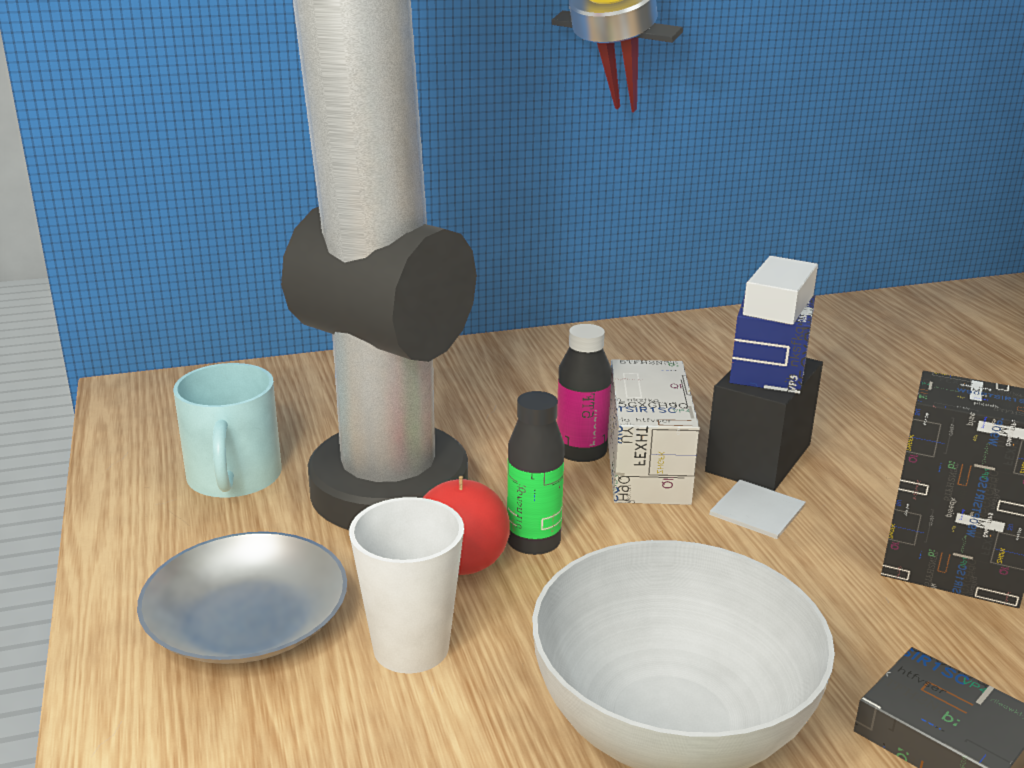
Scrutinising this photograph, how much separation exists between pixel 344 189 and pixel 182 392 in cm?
26.6

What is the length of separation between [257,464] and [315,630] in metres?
0.23

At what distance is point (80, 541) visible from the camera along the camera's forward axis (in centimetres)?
85.4

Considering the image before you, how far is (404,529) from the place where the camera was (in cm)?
74.1

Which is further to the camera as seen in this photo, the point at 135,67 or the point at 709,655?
the point at 135,67

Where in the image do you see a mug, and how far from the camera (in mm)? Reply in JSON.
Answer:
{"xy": [228, 429], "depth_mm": 884}

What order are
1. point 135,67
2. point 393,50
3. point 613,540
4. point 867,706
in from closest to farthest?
point 867,706, point 393,50, point 613,540, point 135,67

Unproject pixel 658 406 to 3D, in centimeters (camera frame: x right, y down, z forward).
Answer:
(12.1, 1.9, 90.7)

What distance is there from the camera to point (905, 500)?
2.601 feet

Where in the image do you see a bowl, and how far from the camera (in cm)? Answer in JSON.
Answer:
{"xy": [242, 597], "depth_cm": 78.8}

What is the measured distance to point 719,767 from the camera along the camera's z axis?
59.8 cm

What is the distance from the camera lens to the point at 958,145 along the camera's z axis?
4.217ft

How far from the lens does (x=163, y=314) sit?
109.9cm

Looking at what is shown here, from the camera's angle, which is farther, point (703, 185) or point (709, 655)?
point (703, 185)

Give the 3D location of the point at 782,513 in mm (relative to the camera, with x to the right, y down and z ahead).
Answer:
(221, 106, 894)

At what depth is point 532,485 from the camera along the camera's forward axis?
2.680ft

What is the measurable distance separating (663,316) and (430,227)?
522 mm

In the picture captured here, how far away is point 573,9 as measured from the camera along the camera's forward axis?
995mm

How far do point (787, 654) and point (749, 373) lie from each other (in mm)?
284
